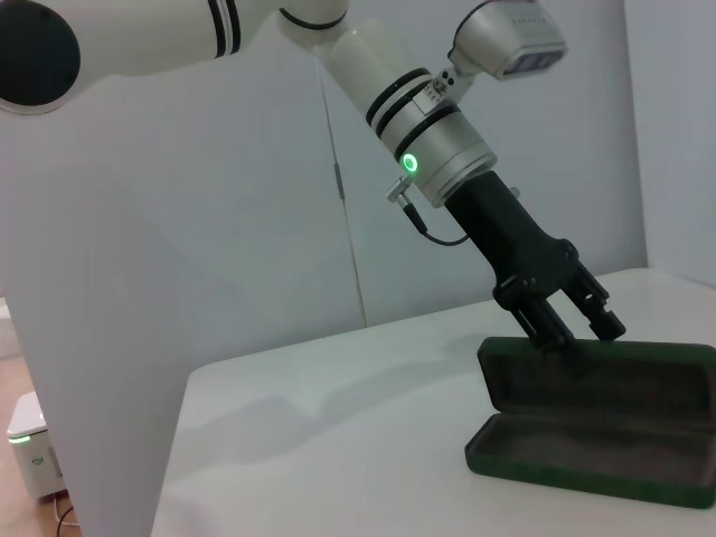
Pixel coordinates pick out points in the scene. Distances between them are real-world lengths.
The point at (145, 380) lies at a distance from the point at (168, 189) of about 9.0 in.
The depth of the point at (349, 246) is 32.1 in.
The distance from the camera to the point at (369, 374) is 26.9 in.
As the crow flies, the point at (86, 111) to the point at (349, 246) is 12.7 in.
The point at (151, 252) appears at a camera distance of 30.0 in.
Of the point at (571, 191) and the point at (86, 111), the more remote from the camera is the point at (571, 191).
